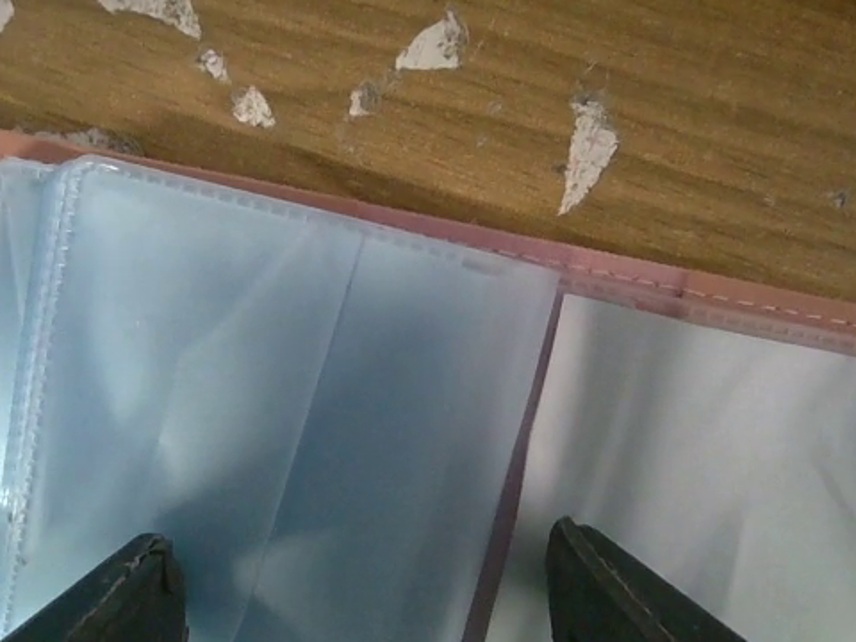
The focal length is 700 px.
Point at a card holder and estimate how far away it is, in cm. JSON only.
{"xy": [279, 386], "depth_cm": 9.1}
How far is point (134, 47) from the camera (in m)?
0.094
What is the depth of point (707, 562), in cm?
9.5
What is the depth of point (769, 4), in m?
0.087
